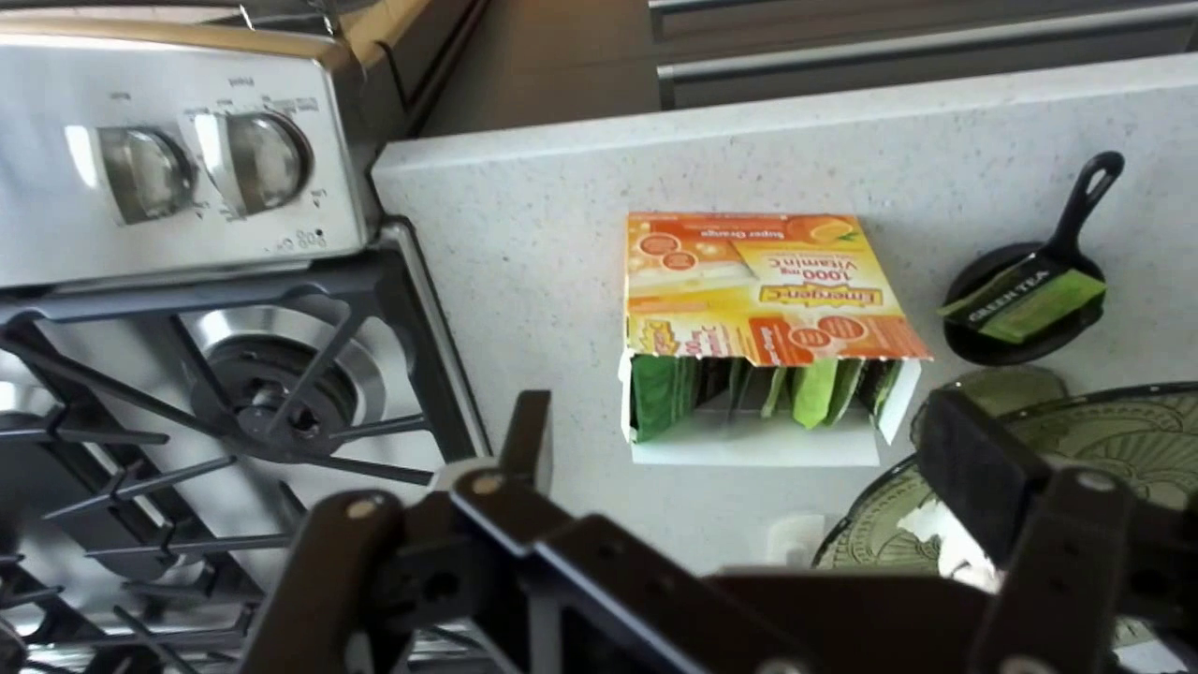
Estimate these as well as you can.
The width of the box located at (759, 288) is 5 inches.
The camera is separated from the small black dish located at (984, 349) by 18 inches.
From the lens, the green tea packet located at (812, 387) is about 14 inches away.
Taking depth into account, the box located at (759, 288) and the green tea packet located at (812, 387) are 2 inches apart.
